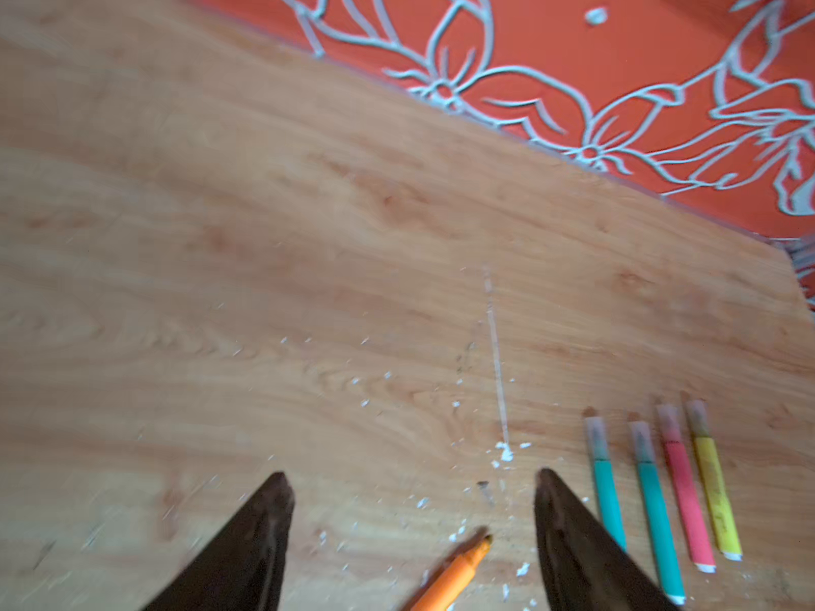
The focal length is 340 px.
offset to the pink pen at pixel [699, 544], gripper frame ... 10.4 in right, then 9.4 in down, then 4.6 in forward
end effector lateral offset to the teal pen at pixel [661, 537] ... 8.8 in right
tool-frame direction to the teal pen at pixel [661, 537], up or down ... down
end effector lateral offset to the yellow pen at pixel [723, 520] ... 11.9 in right
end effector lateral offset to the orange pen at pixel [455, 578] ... 1.4 in right
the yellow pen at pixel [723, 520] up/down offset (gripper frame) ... 9.4 in down
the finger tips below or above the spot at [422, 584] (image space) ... above
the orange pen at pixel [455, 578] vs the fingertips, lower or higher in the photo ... lower
